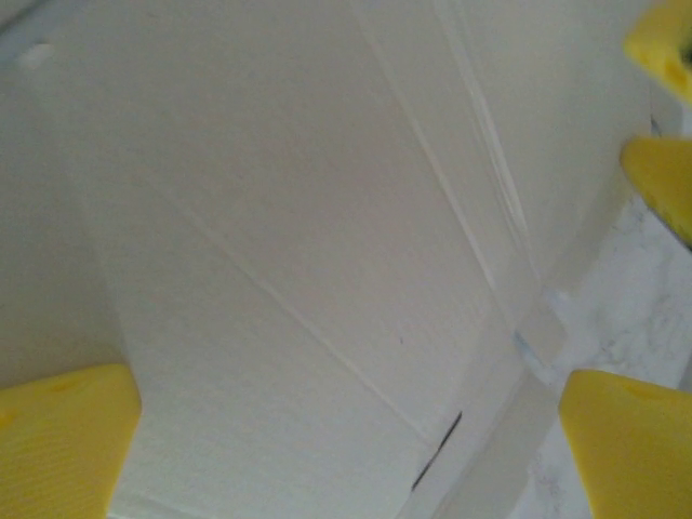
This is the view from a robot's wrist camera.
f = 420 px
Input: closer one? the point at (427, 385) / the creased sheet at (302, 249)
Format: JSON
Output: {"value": "creased sheet at (302, 249)"}
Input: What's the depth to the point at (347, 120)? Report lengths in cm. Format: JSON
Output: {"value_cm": 11.4}
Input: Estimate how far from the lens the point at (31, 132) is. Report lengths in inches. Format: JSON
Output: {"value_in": 2.9}
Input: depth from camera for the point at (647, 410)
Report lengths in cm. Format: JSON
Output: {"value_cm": 7.1}
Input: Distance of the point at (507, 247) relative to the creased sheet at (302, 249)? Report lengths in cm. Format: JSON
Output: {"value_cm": 10.5}
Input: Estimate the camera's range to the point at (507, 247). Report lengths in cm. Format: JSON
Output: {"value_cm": 18.2}
